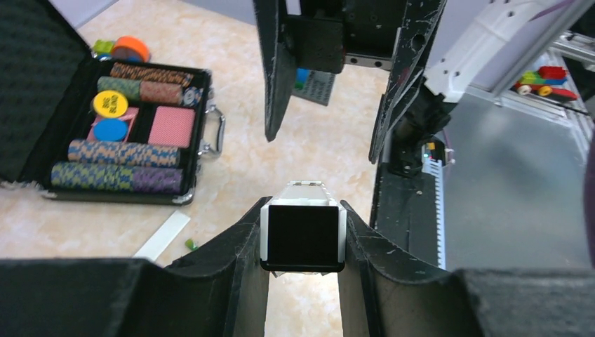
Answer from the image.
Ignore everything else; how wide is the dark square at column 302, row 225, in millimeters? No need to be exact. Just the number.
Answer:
23
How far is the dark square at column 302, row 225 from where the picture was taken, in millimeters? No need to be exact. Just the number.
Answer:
102
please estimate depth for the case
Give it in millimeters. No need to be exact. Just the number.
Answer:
489
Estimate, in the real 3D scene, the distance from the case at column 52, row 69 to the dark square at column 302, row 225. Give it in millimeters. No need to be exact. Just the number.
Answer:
590
